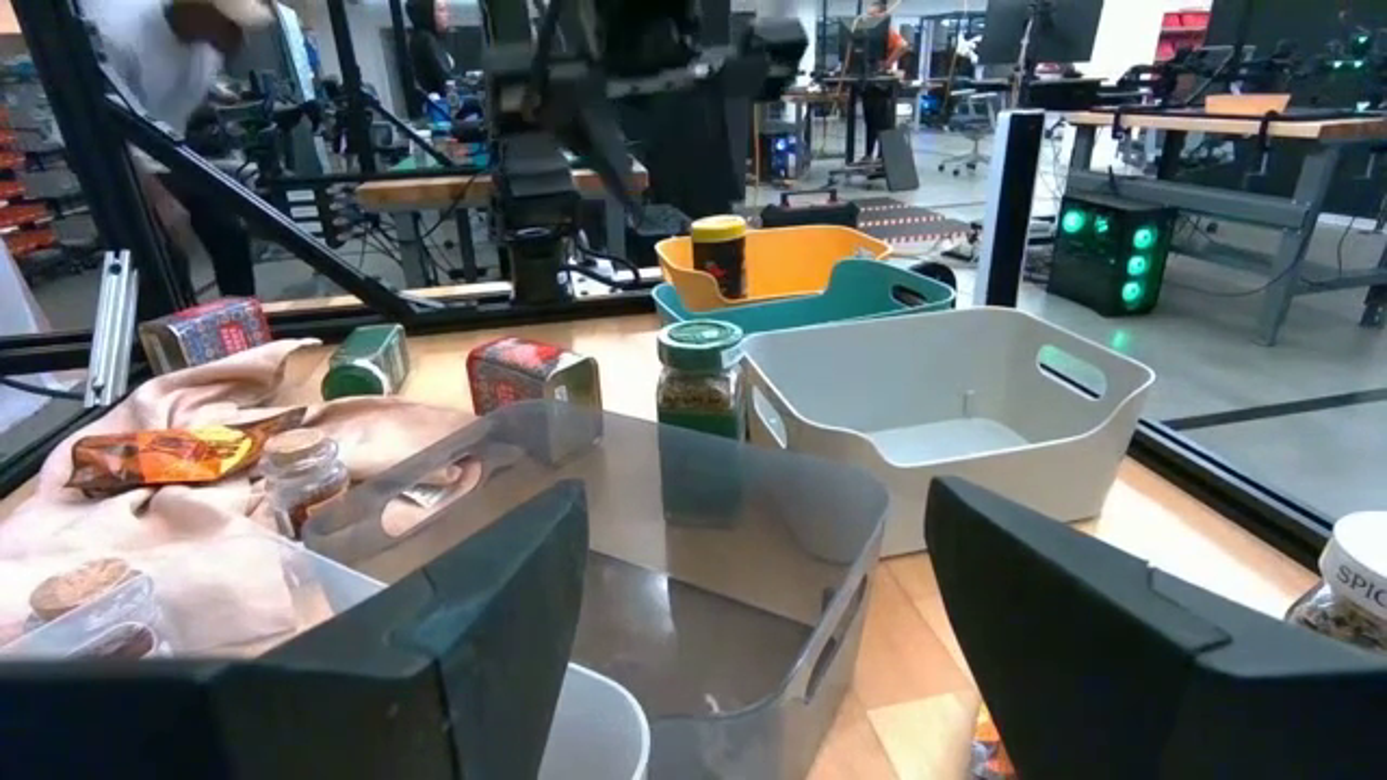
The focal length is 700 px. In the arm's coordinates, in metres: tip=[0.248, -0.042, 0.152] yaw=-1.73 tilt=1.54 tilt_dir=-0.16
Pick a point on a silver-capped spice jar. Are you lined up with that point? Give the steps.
Silver-capped spice jar: at (1340, 609)
Spot straight below the gripper: below the picture
Error right in the picture: about 0.164 m
Error up in the picture: about 0.059 m
Picture right, in the arm's axes = (cos(yaw), sin(yaw)) = (cos(-1.73), sin(-1.73)) = (-0.159, -0.987)
Picture up, in the arm's axes = (-sin(yaw), cos(yaw)) = (0.987, -0.159)
Move = error right * picture right + error up * picture up = 0.164 * (-0.159, -0.987) + 0.059 * (0.987, -0.159) = (0.032, -0.171) m
Target = tip + move = (0.248, -0.042) + (0.032, -0.171) = (0.280, -0.213) m
Distance to move = sqrt(0.032^2 + (-0.171)^2) = 0.174 m
Lined up (within 0.02 m)? 0.174 >= 0.02, so no
